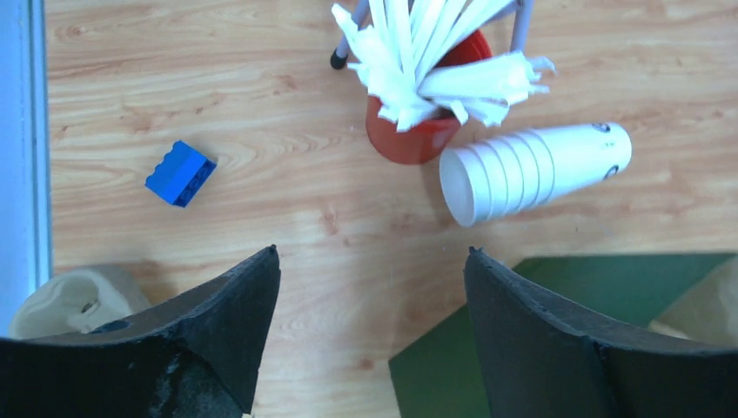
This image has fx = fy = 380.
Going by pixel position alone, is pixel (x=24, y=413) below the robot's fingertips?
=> Yes.
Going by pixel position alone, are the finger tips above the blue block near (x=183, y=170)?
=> No.
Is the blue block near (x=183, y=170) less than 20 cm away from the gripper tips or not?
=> No.
